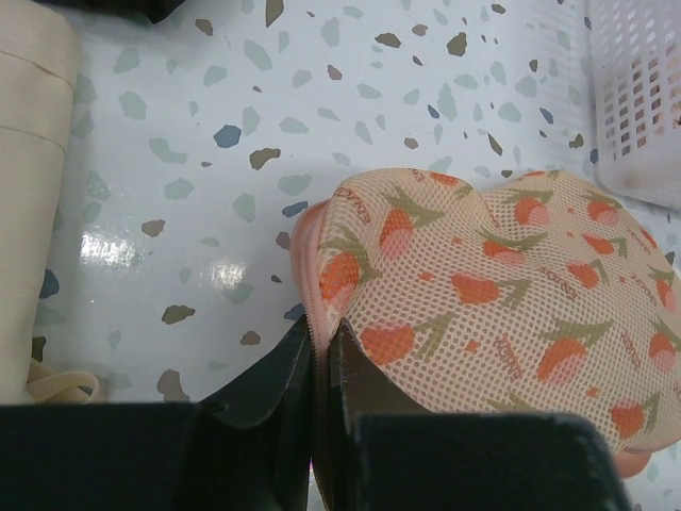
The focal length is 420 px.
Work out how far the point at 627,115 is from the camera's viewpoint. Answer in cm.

Looks like 30.4 centimeters.

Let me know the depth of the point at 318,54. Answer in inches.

I'd say 10.1 inches.

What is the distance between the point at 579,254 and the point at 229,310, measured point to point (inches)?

That's roughly 7.6 inches.

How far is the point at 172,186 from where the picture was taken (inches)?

I'd estimate 8.3 inches.

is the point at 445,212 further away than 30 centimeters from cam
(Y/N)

N

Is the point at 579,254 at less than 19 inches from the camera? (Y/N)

Y

